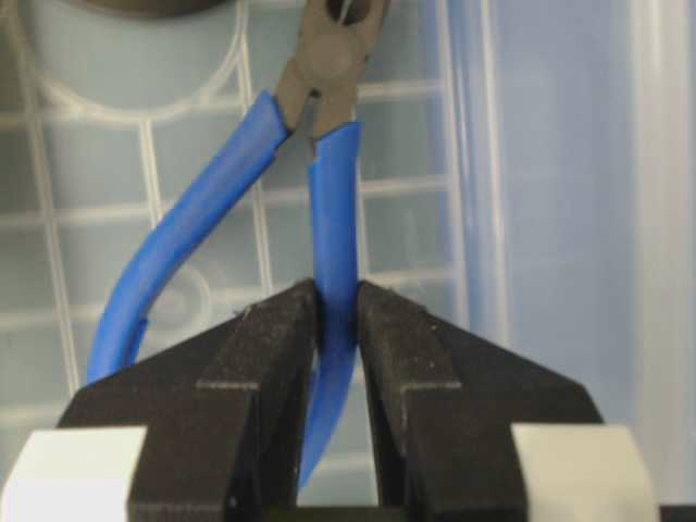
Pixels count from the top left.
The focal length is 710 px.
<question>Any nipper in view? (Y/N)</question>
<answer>Y</answer>
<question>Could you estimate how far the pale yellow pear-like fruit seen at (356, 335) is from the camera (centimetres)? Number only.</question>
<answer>Pale yellow pear-like fruit not found</answer>
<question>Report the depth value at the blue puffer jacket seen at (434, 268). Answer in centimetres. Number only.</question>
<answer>Blue puffer jacket not found</answer>
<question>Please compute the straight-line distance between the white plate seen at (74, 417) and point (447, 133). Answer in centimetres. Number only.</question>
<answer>No white plate visible</answer>
